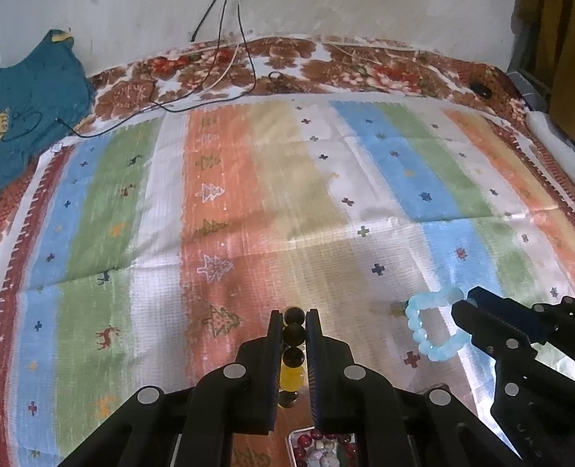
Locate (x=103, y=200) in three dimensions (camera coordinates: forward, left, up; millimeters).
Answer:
(381, 301, 59)

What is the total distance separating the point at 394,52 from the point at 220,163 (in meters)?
0.784

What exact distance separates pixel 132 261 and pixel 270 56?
703 millimetres

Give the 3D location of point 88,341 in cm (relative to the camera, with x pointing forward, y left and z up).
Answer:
(24.4, 23.4, -12.1)

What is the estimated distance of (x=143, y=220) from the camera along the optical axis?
35.8 cm

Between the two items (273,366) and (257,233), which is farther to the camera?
(257,233)

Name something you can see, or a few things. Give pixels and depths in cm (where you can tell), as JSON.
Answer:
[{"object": "teal garment", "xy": [31, 104]}, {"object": "striped cloth", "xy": [243, 207], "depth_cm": 37.9}]

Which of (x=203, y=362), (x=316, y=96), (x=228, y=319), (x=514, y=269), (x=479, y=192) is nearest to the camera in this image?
(x=203, y=362)

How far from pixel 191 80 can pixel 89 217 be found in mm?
478

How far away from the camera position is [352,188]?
406mm

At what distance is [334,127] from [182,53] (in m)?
0.605

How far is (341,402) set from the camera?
6.5 centimetres

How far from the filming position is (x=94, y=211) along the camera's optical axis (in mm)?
366

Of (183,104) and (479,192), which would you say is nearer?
(479,192)

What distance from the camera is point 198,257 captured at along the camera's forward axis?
0.323 meters

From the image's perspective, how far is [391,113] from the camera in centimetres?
59.0

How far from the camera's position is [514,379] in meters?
0.077

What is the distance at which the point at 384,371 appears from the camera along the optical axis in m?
0.249
